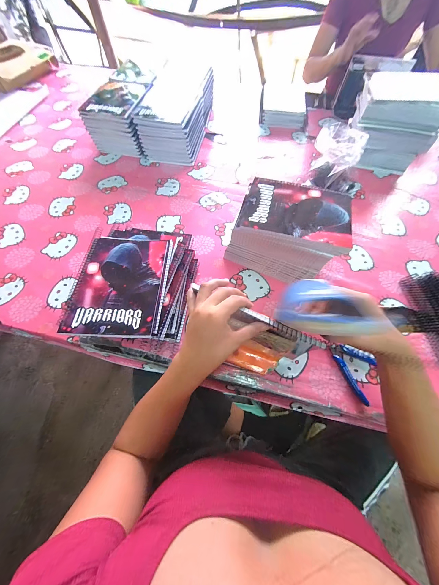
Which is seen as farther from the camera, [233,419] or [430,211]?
[430,211]

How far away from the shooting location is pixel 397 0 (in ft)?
2.57

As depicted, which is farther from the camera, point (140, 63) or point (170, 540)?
point (140, 63)

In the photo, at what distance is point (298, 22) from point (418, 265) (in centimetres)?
152.9

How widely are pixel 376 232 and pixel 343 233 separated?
0.915 feet

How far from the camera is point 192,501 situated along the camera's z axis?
20.2 centimetres

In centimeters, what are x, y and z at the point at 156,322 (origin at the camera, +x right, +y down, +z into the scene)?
(-10.8, 5.1, 36.2)

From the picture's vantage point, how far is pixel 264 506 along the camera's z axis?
20.3 cm

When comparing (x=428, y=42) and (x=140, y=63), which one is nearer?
(x=428, y=42)

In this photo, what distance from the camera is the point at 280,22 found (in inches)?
45.94

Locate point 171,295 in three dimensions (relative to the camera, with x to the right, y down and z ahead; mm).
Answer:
(-93, 5, 414)

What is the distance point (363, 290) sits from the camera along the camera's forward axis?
0.49 metres

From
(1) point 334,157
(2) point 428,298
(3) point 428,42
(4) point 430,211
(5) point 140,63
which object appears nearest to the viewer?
(2) point 428,298

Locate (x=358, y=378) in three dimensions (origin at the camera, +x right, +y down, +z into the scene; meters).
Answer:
(0.262, 0.162, 0.401)

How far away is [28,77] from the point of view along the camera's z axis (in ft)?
2.98

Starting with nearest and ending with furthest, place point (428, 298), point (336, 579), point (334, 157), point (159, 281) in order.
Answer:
1. point (336, 579)
2. point (159, 281)
3. point (428, 298)
4. point (334, 157)

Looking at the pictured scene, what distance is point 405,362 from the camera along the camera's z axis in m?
0.27

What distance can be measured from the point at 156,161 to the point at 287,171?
43.1 centimetres

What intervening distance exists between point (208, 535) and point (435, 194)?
0.95 m

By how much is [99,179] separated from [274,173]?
1.813ft

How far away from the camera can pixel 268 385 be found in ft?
1.30

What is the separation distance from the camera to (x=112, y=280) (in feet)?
1.28

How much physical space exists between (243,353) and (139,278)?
0.788 ft
